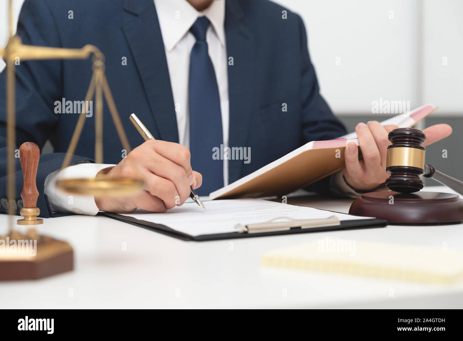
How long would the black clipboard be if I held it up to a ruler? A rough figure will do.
Around 287 mm.

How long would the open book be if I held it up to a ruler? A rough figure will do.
Around 304 mm.

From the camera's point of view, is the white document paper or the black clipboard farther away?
The white document paper.

